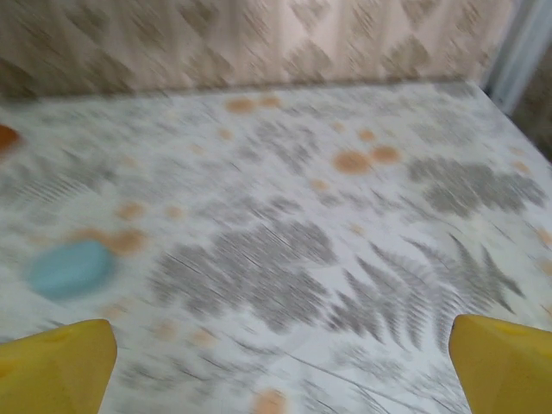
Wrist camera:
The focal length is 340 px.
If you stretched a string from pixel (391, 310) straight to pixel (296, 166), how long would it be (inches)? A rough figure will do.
7 in

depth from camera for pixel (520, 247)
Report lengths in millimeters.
288 mm

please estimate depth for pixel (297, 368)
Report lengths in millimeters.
227 mm

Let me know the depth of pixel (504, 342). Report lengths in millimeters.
73 mm

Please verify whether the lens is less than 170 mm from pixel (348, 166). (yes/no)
no

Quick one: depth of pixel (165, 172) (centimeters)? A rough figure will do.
37 cm

